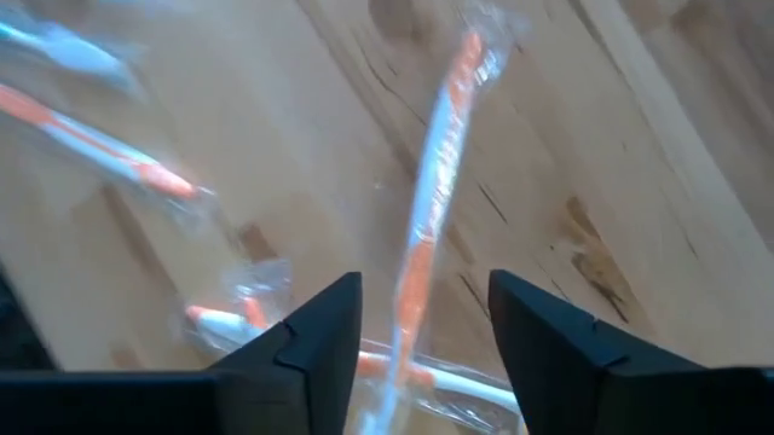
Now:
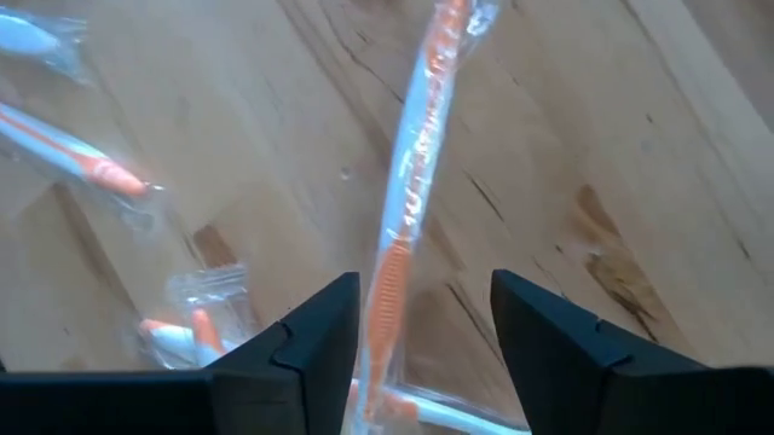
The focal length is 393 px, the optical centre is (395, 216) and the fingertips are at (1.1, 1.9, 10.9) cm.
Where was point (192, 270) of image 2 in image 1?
[237, 262]
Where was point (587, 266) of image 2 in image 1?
[573, 262]
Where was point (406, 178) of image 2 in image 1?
[431, 190]
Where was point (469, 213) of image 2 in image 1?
[480, 217]
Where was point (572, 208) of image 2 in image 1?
[562, 215]
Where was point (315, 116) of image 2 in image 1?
[349, 134]
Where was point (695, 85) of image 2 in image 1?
[659, 121]
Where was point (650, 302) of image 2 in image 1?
[620, 289]
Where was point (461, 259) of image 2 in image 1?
[472, 254]
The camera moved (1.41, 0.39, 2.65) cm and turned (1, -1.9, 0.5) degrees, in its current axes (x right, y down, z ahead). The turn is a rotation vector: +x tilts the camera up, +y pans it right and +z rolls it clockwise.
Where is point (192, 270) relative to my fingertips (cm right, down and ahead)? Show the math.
In image 1: (237, 262)
Lens distortion: small
Corrected for the turn = (237, 262) rotated by (-1, 1.9, -0.5) degrees = (252, 270)
Shift in x = 252 - 192 = 60 px
Pixels from centre = 252 - 395 = -143 px
Depth = (focal length * move right - pixels from centre * move ahead) / shift = (393 * 1.41 - (-143) * 2.65) / 60 = (554.13 - (-378.95)) / 60 = 933.08 / 60 = 15.6 cm
Right of the camera = (x - centre x) * depth / focal length = (192 - 395) * 15.6 / 393 = -8.1 cm
Down from the camera = (y - centre y) * depth / focal length = (270 - 216) * 15.6 / 393 = 2.1 cm
From the fingertips = (right, down, depth) - fingertips = (-8.1, 2.1, 15.6) - (1.1, 1.9, 10.9) = (-9.2, 0.2, 4.7) cm
Between the fingers? no
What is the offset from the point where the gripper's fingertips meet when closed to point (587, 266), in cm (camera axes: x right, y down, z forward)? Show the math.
In image 1: (573, 262)
Lens distortion: small
Corrected for the turn = (573, 262) rotated by (-1, 1.9, -0.5) degrees = (590, 268)
Shift in x = 590 - 587 = 3 px, too small to triangulate
Depth by eye ≈ 11.5 cm
Right of the camera = (x - centre x) * depth / focal length = (587 - 395) * 11.5 / 393 = 5.6 cm
Down from the camera = (y - centre y) * depth / focal length = (266 - 216) * 11.5 / 393 = 1.5 cm
From the fingertips = (right, down, depth) - fingertips = (5.6, 1.5, 11.5) - (1.1, 1.9, 10.9) = (4.5, -0.4, 0.6) cm
Between the fingers? maybe
